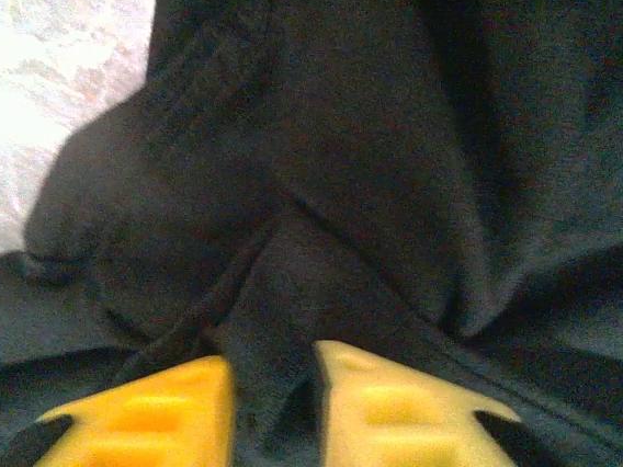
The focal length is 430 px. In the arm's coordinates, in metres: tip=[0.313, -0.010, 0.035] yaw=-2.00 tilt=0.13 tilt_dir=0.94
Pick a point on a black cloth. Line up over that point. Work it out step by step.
Black cloth: pixel (363, 154)
Spot straight below the gripper: (277, 331)
Gap right in the image: about 0.018 m
Gap up in the image: about 0.041 m
Image right, in the arm's axes = (cos(yaw), sin(yaw)) = (cos(-2.00), sin(-2.00)) = (-0.416, -0.909)
Image up, in the arm's axes = (-sin(yaw), cos(yaw)) = (0.909, -0.416)
Move = gap right * image right + gap up * image up = 0.018 * (-0.416, -0.909) + 0.041 * (0.909, -0.416) = (0.030, -0.033) m
Target = tip + move = (0.313, -0.010) + (0.030, -0.033) = (0.343, -0.043) m
Length of the move = sqrt(0.030^2 + (-0.033)^2) = 0.045 m
Lined up before moving (within 0.02 m)? 0.045 >= 0.02, so no
